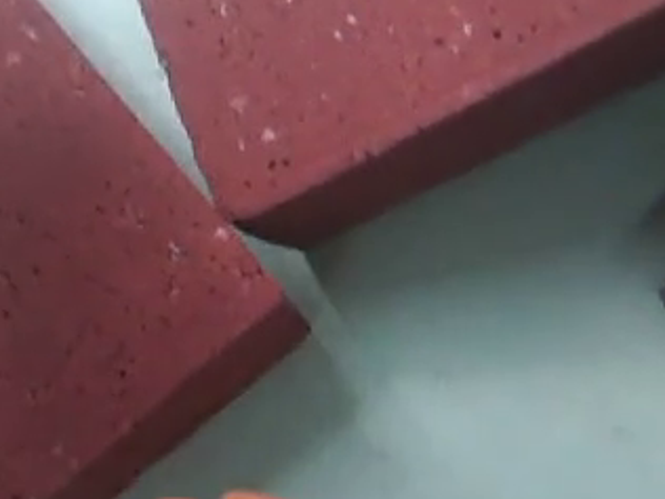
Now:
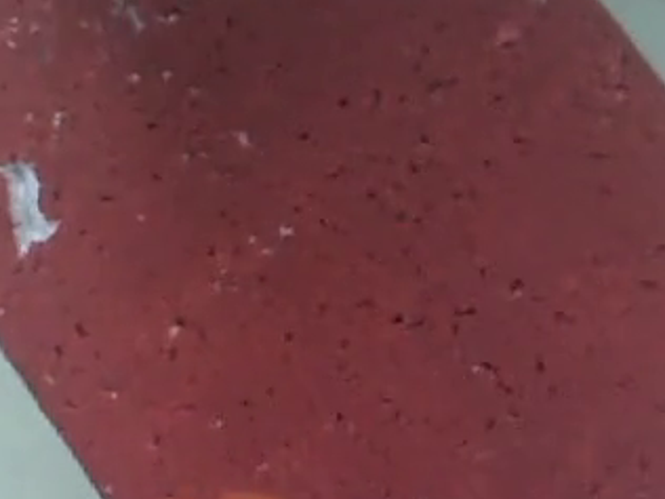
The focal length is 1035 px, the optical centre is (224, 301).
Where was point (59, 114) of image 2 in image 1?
out of view
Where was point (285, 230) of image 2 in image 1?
out of view
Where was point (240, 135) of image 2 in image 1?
out of view
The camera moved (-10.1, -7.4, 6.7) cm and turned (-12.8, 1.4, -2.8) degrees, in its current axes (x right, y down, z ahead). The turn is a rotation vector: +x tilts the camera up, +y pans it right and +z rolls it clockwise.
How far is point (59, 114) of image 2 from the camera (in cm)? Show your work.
Match in image 1: out of view, so can't triangulate
Estimated depth ~ 18.2 cm
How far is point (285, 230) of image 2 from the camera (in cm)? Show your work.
Match in image 1: out of view, so can't triangulate
Estimated depth ~ 17.5 cm
